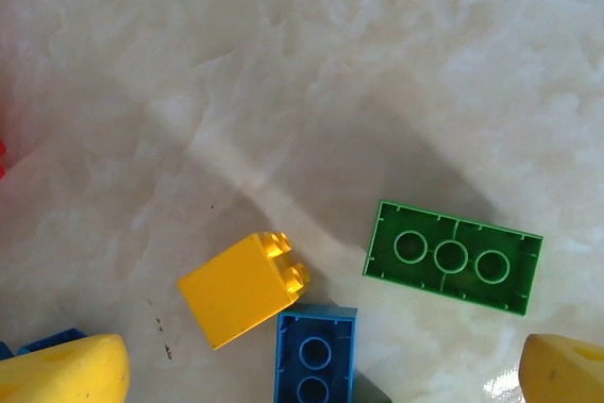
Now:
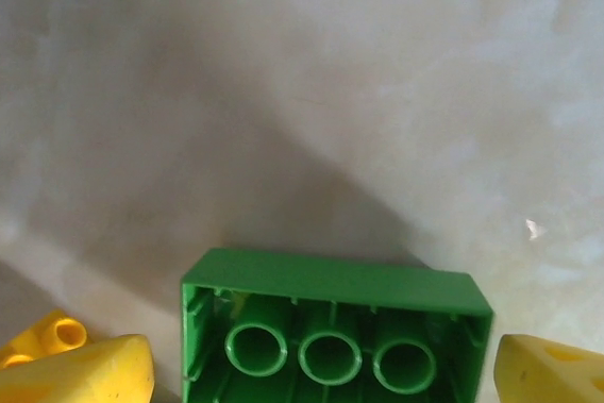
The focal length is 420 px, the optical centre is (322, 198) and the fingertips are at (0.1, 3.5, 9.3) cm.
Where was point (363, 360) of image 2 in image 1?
[468, 260]
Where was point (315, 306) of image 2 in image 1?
[445, 226]
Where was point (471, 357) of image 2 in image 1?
[529, 264]
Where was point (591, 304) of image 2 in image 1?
[599, 269]
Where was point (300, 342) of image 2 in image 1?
[435, 246]
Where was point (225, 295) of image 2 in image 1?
[401, 210]
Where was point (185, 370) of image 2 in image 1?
[369, 253]
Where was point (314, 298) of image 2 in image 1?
[448, 217]
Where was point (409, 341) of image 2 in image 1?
[496, 251]
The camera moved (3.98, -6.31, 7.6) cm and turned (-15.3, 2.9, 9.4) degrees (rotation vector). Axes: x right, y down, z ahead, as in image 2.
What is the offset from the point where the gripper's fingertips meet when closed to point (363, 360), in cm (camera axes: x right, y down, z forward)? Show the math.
Match in image 1: (468, 260)
Lens distortion: small
Without the rotation = (468, 260) rotated by (15.3, -2.9, -9.4) degrees = (444, 125)
Shift in y = 125 - 360 = -235 px
Pixels from centre = 125 - 198 = -73 px
Depth = (focal length * move down - pixels from centre * move ahead) / shift = (420 * (-6.31) - (-73) * 7.6) / (-235) = (-2650.2 - (-554.8)) / (-235) = -2095.4 / (-235) = 8.9 cm
Right of the camera = (x - centre x) * depth / focal length = (363 - 322) * 8.9 / 420 = 0.9 cm
Down from the camera = (y - centre y) * depth / focal length = (360 - 198) * 8.9 / 420 = 3.4 cm
Offset = (right, down, depth) - fingertips = (0.9, 3.4, 8.9) - (0.1, 3.5, 9.3) = (0.8, -0.1, -0.4) cm
If I closed now, would that point be between the fingertips? yes
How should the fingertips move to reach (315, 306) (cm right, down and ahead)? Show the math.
Match in image 1: (445, 226)
Lens distortion: small
Without the rotation = (445, 226) rotated by (15.3, -2.9, -9.4) degrees = (419, 94)
Shift in y = 94 - 306 = -212 px
Pixels from centre = 94 - 198 = -104 px
Depth = (focal length * move down - pixels from centre * move ahead) / shift = (420 * (-6.31) - (-104) * 7.6) / (-212) = (-2650.2 - (-790.4)) / (-212) = -1859.8 / (-212) = 8.8 cm
Right of the camera = (x - centre x) * depth / focal length = (315 - 322) * 8.8 / 420 = -0.1 cm
Down from the camera = (y - centre y) * depth / focal length = (306 - 198) * 8.8 / 420 = 2.3 cm
Offset = (right, down, depth) - fingertips = (-0.1, 2.3, 8.8) - (0.1, 3.5, 9.3) = (-0.2, -1.2, -0.5) cm
If I closed now, would that point be between the fingertips? maybe
